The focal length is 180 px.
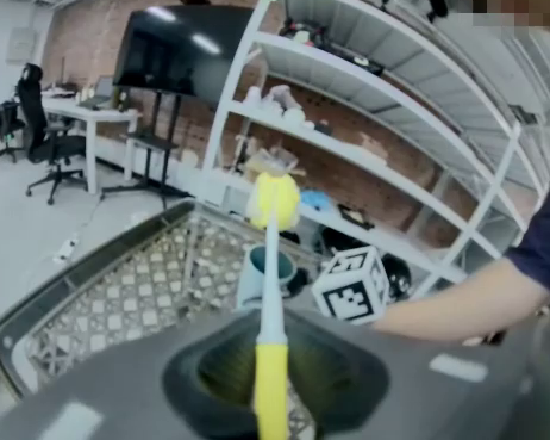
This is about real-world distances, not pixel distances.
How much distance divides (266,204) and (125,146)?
241.4 cm

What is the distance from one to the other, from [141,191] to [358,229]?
201.3 cm

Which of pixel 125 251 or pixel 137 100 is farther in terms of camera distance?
pixel 137 100

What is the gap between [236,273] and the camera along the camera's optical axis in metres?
0.40

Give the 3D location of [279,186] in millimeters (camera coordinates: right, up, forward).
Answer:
(4, 33, 173)

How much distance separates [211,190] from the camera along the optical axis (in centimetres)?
170.1

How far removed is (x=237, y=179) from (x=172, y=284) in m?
0.85

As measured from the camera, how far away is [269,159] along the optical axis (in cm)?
115.7

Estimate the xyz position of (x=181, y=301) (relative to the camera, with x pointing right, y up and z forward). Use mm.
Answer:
(-170, -149, 287)

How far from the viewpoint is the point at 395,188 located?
1579 millimetres

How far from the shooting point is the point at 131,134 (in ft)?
3.65

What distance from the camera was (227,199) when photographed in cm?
175.1

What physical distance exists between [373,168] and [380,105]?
0.55 meters

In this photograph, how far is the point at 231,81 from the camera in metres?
0.81

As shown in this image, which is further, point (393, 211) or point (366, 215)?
point (393, 211)

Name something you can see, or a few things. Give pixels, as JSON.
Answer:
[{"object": "brush", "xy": [269, 273]}]

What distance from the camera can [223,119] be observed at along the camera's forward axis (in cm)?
91.0
